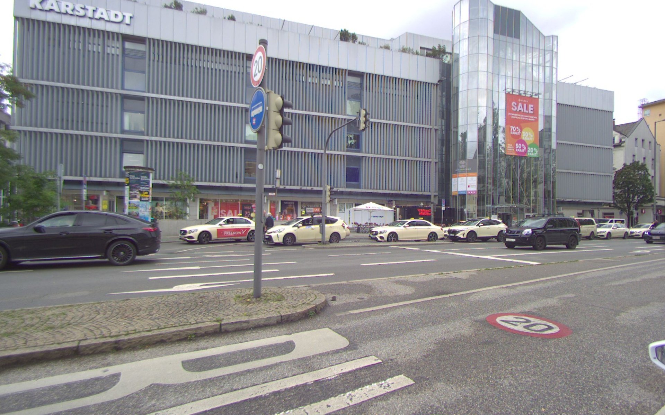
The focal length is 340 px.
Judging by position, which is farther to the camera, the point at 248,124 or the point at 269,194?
the point at 269,194

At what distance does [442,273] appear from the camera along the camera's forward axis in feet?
25.9

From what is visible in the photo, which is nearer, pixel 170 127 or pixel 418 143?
pixel 170 127

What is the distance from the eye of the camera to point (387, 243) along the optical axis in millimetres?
18262

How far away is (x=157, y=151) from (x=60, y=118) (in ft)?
27.2

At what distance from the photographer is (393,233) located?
68.5ft

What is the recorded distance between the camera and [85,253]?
9.62 meters

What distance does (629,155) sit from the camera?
63066 millimetres

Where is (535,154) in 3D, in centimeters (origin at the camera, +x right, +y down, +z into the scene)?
(2372, -632, 4031)

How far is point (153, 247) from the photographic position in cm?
1044

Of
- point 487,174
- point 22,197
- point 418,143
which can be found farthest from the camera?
point 418,143

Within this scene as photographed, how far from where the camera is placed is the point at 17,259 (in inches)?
355

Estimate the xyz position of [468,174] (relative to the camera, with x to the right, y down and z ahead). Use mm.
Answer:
(14786, -3774, 37832)

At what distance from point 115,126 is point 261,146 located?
111 ft

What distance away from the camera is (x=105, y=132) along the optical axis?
1229 inches

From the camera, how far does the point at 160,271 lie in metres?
8.60

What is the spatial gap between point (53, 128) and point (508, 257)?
3669 cm

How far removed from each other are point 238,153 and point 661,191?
82.2 m

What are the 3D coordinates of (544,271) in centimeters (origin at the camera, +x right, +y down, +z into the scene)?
(516, 145, 839)

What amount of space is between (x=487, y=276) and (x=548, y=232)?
12110 millimetres

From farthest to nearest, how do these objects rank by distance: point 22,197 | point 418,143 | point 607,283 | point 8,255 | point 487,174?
point 418,143 → point 487,174 → point 22,197 → point 8,255 → point 607,283

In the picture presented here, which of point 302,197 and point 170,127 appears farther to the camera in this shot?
point 302,197

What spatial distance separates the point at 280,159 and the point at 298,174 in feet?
8.19
